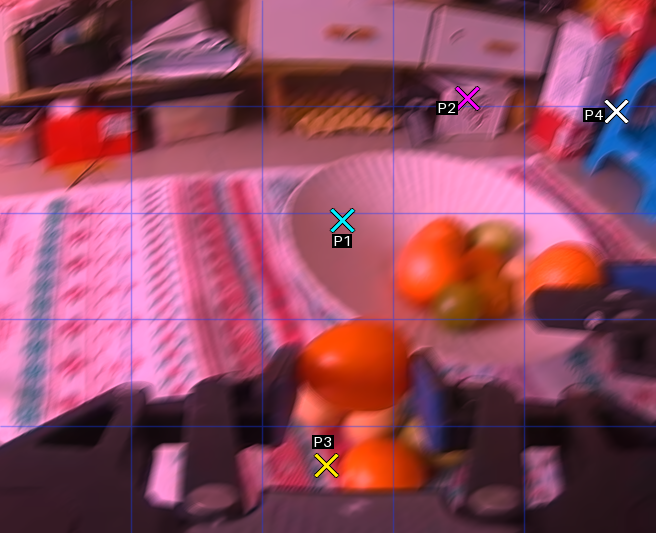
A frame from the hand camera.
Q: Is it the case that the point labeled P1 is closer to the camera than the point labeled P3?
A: no
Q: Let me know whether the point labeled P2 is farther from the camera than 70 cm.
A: yes
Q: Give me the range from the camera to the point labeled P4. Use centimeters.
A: 123.4
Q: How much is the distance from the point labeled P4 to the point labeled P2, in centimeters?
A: 49.0
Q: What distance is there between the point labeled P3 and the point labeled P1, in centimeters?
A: 16.6
